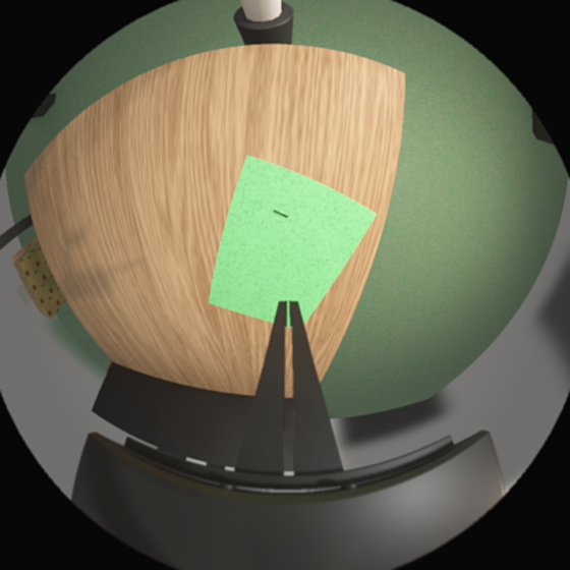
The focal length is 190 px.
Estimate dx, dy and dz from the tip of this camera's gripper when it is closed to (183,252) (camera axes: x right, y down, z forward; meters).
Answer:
(-0.201, -0.075, 0.202)

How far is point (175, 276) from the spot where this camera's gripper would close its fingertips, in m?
0.338

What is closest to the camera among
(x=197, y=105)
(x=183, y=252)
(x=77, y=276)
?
(x=197, y=105)

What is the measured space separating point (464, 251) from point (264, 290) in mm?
1595

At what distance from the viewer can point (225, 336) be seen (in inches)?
19.01

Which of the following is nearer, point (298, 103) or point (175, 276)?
point (298, 103)

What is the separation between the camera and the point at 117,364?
73.1 cm

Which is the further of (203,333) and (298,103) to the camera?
(203,333)

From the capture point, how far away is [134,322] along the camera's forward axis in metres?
0.472

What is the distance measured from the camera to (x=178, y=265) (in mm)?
347

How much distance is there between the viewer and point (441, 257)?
3.388 ft

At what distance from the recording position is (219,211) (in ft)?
0.933

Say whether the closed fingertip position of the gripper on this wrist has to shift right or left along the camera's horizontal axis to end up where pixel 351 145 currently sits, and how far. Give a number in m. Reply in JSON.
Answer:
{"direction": "right", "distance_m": 0.098}

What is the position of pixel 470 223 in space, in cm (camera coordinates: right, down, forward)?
(135.4, -44.9, 84.5)

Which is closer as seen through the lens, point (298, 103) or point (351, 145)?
point (298, 103)

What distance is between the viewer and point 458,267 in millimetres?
1074

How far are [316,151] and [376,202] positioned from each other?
0.423ft

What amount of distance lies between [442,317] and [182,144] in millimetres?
2205

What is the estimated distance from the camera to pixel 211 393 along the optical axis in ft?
2.440

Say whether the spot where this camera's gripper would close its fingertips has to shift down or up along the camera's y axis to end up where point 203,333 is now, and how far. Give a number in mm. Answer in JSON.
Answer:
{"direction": "down", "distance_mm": 122}

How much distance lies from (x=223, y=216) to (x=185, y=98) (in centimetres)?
22.4

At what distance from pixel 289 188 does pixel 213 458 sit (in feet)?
3.056

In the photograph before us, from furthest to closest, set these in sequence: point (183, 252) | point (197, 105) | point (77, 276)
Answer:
point (77, 276)
point (183, 252)
point (197, 105)

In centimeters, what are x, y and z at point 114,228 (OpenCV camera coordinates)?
(-37.8, -12.5, 28.4)

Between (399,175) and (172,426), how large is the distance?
1.652 meters

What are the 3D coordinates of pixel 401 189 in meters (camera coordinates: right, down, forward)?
(0.633, -0.517, 0.799)

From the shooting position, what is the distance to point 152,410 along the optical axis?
0.600 meters
